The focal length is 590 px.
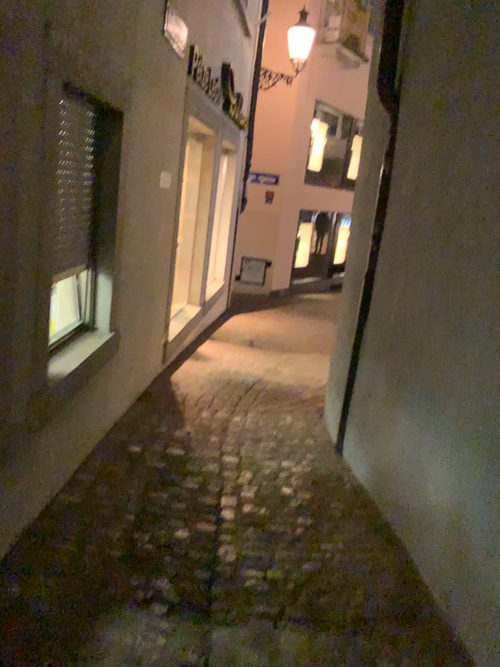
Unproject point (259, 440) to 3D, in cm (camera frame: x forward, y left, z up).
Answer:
(394, -6, -71)

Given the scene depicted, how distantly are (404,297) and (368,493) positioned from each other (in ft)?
3.50

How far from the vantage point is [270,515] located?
2864 mm

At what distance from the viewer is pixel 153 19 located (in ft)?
10.8

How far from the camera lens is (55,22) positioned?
1.97 m

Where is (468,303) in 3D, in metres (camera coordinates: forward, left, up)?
(2.15, -0.80, 0.11)

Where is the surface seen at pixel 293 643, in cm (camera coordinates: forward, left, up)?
(197, -14, -103)

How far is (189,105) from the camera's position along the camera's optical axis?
4908mm

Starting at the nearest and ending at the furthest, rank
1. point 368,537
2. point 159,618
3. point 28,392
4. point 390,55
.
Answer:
point 159,618
point 28,392
point 368,537
point 390,55

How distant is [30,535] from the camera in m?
2.39

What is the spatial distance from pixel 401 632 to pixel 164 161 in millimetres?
3293

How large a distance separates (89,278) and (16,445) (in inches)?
49.3

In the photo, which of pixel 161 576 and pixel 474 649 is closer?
pixel 474 649

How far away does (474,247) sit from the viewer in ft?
6.99

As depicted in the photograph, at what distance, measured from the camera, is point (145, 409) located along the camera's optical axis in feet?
14.1

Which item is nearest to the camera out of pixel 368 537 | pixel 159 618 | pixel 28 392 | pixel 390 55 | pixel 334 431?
pixel 159 618

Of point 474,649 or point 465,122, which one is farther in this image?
point 465,122

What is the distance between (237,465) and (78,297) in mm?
1313

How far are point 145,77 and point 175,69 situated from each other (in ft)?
3.27

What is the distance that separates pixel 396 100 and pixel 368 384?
1.53 metres

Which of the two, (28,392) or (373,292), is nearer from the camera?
(28,392)

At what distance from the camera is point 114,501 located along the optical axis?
9.13ft

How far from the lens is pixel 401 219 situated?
291 cm
